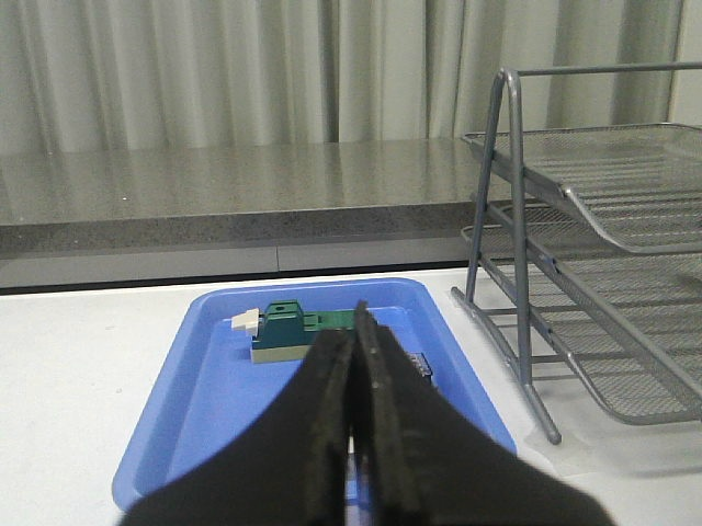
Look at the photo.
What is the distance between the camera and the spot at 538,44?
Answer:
1147 millimetres
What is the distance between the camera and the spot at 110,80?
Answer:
1179 millimetres
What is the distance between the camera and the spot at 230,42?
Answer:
1147 millimetres
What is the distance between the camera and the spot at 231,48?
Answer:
1151 millimetres
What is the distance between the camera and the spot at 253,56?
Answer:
1136 millimetres
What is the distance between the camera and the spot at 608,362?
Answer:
492 millimetres
